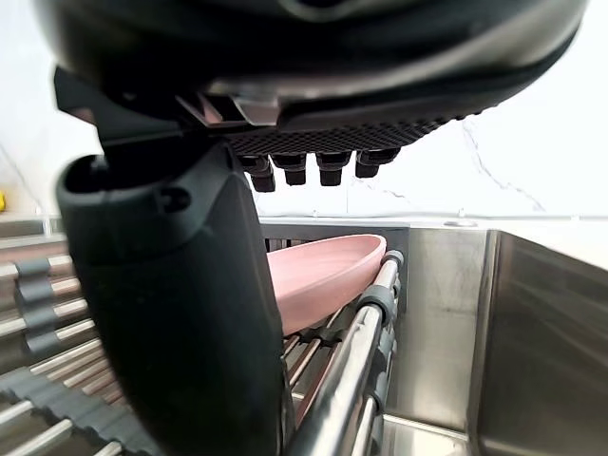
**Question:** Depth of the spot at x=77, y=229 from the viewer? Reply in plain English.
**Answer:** The image puts the spot at x=77, y=229 at a depth of 0.043 m.

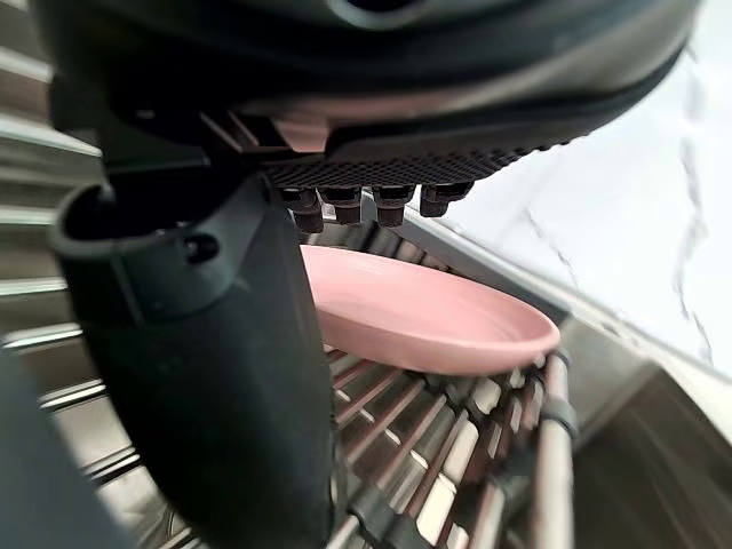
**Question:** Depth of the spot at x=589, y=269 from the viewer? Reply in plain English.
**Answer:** The image puts the spot at x=589, y=269 at a depth of 0.403 m.

